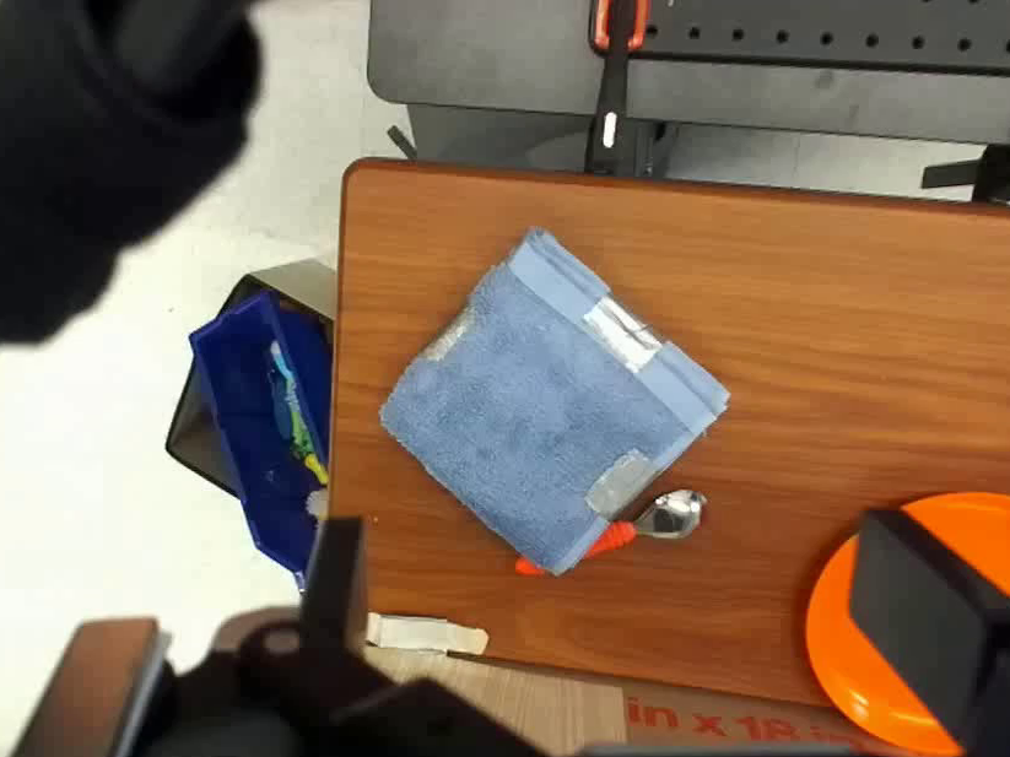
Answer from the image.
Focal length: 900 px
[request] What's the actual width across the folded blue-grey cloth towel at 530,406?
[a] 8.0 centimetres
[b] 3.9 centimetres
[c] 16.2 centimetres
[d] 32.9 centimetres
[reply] [c]
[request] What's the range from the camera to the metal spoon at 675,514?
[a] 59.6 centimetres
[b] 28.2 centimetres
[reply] [a]
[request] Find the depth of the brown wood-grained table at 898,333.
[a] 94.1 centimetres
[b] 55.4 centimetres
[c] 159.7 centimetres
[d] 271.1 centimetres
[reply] [b]
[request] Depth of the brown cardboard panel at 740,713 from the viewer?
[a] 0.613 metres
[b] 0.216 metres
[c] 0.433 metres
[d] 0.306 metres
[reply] [a]
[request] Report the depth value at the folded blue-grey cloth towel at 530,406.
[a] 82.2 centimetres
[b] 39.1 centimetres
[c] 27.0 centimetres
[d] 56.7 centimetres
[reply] [d]
